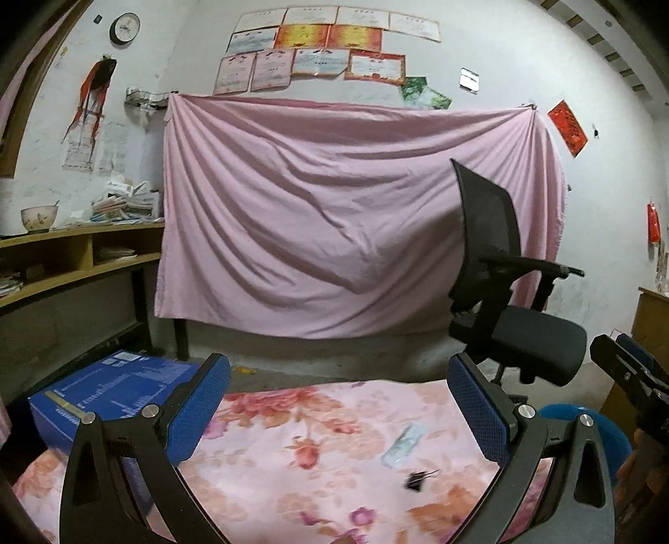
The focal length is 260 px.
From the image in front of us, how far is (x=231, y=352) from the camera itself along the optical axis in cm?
118.3

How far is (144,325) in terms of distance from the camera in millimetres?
1143

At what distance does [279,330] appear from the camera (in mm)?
1060

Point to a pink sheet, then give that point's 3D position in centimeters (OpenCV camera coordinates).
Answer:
(335, 209), at (-0.3, -29.0, 100.1)

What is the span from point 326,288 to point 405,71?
111.7 centimetres

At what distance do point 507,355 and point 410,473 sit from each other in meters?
0.462

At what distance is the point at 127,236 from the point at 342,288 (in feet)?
3.106

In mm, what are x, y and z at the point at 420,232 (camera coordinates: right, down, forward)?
(344, -205, 1000)

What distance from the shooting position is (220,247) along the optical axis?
984 mm

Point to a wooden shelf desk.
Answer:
[71, 255]

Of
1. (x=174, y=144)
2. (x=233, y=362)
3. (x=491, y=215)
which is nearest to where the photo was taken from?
(x=491, y=215)

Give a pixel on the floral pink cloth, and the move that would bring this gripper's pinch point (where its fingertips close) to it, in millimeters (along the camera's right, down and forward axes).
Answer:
(293, 481), offset (-40, 152, 55)

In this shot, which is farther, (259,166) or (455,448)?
(259,166)

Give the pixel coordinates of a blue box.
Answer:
(113, 389)

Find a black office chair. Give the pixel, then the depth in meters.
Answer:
(510,293), 0.499 meters

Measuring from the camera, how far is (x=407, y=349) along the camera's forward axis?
1175 mm

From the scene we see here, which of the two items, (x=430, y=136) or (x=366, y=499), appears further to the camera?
(x=430, y=136)

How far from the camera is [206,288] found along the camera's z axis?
1007 millimetres

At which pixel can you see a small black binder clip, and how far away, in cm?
(419,479), 19.5 cm

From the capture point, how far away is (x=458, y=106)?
92.2 cm

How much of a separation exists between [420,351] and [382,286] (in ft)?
1.337

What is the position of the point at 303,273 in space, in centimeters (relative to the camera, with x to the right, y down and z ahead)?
(-13.0, -3.5, 103.9)

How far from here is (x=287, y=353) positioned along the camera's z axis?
1.185m
